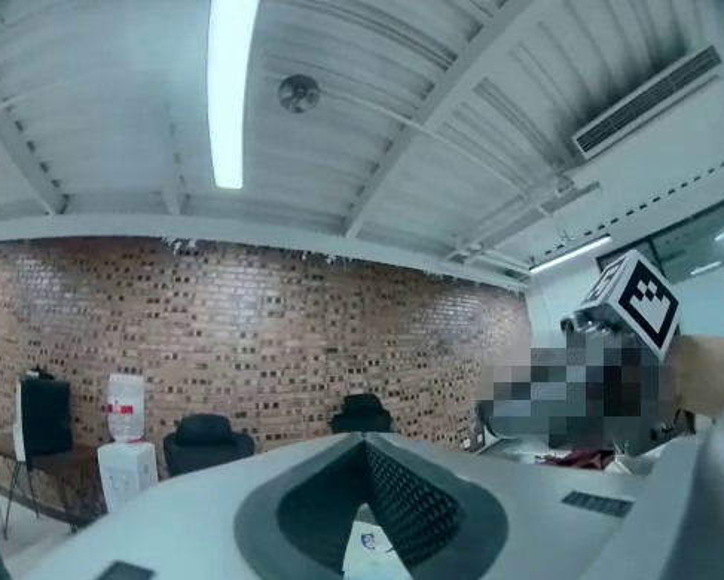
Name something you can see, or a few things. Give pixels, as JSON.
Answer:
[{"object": "white packet", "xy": [375, 573]}]

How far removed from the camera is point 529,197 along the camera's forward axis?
2533 millimetres

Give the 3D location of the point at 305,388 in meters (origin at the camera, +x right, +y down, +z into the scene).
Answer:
(-0.624, 1.072, 2.256)

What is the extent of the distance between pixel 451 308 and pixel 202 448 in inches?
143.74

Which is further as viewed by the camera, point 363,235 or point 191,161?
point 363,235

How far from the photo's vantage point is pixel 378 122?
2007mm

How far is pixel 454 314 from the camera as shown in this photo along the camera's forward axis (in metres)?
3.545

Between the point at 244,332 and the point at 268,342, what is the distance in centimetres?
28.5

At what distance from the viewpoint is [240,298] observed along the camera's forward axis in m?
2.368

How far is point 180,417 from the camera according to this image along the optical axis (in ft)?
5.493

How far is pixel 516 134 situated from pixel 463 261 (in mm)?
2404

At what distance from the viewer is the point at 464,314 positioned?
3.651 metres

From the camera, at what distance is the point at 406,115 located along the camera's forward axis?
192.1 cm

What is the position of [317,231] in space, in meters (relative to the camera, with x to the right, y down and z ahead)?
(-0.627, -0.836, 3.117)

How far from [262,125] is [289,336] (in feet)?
7.337

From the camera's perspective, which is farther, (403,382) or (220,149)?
(403,382)

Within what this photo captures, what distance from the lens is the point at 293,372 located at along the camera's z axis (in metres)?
2.278

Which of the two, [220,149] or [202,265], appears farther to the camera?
[202,265]
